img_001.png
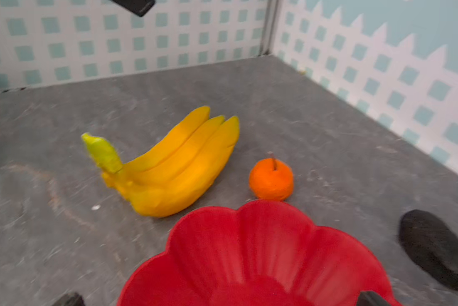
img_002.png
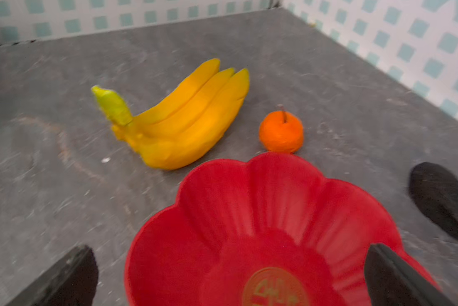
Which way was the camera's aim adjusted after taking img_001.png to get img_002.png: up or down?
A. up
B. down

B

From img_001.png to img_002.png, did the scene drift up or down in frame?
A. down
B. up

B

